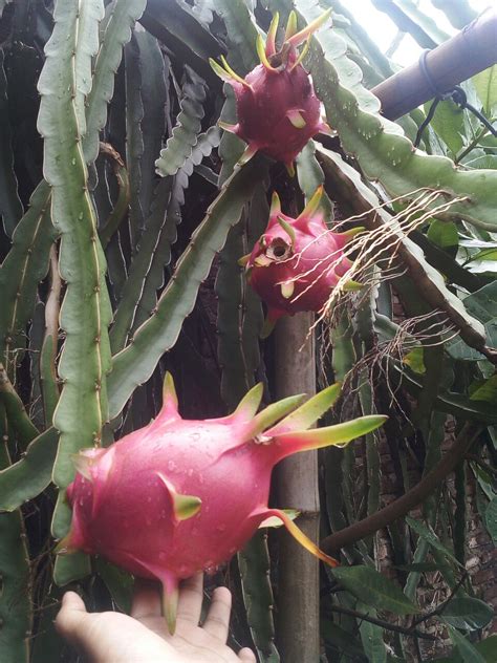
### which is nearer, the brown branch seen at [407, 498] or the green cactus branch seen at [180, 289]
The green cactus branch.

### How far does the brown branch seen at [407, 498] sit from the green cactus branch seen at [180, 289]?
~402 mm.

